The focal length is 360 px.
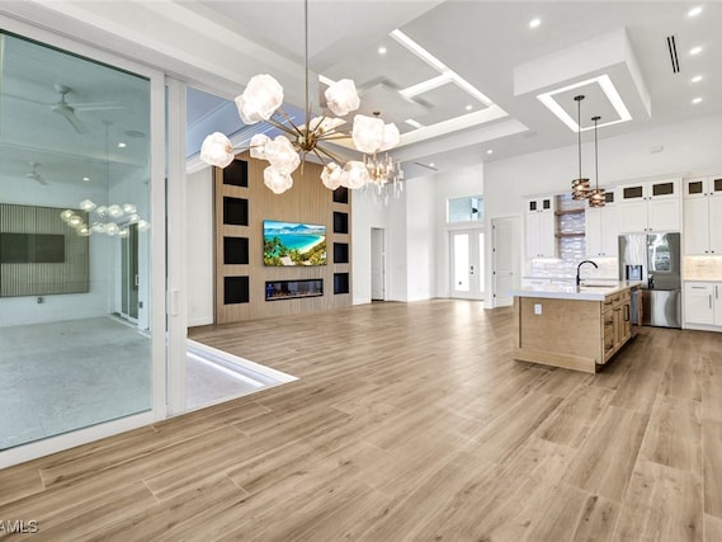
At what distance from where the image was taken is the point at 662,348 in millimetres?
4963

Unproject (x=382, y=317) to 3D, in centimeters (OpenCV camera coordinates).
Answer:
(47, 102, 793)

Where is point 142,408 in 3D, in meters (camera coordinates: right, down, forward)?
(-1.69, 1.06, 2.79)

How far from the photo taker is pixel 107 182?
104 inches

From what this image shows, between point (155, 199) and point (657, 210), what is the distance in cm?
778

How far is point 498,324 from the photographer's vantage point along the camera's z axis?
691 cm

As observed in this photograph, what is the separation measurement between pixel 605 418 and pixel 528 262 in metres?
5.85

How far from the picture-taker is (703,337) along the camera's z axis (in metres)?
5.62

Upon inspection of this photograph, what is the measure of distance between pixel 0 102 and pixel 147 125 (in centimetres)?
83

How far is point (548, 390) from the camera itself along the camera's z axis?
3386 mm

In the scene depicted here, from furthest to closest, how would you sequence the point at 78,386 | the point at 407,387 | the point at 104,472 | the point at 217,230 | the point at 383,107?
the point at 217,230 → the point at 383,107 → the point at 407,387 → the point at 78,386 → the point at 104,472

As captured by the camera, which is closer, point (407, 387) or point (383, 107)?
point (407, 387)

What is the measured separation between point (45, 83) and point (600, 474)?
421 centimetres

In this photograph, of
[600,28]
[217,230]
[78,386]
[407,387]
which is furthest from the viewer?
[217,230]

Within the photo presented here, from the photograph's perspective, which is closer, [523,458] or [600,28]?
[523,458]

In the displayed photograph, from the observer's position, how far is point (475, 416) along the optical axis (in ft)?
9.26

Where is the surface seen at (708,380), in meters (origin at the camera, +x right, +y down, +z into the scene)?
(3.43, 1.08, 3.63)

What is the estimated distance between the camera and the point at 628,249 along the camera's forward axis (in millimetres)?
6668

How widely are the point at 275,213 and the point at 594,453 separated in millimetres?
7533

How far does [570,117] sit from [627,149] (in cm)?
200

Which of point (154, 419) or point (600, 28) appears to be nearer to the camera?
point (154, 419)

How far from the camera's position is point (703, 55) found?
4.60 meters

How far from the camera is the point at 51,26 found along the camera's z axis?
2.34 metres
